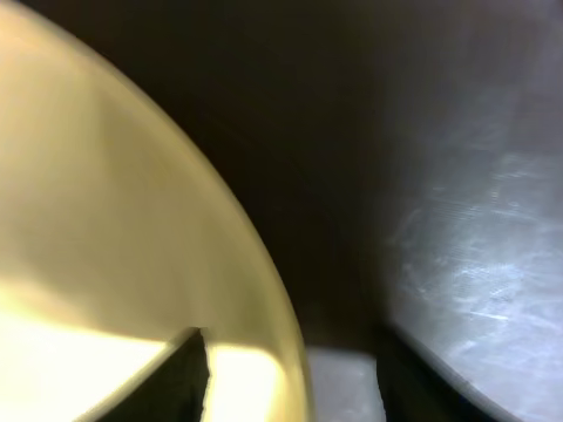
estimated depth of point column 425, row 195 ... 8.0 cm
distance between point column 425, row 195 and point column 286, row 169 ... 3.0 cm
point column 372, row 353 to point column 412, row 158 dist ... 4.9 cm
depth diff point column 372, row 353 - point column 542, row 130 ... 2.1 cm
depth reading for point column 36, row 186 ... 8.9 cm
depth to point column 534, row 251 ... 7.9 cm
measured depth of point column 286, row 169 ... 8.3 cm
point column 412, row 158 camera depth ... 7.8 cm
